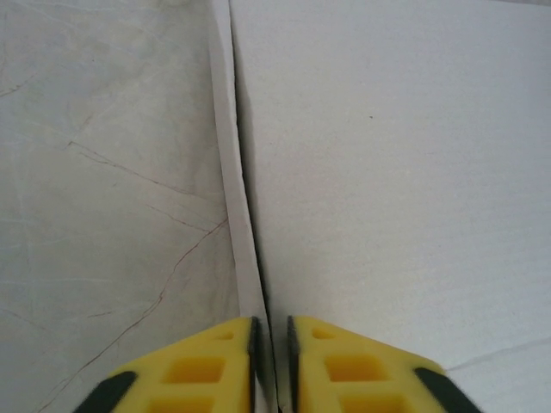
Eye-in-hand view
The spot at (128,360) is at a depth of 0.106m.
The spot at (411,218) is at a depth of 0.131m.
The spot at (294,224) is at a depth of 0.118m.
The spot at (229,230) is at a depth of 0.120m.
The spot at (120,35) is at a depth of 0.119m.
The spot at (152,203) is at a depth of 0.114m.
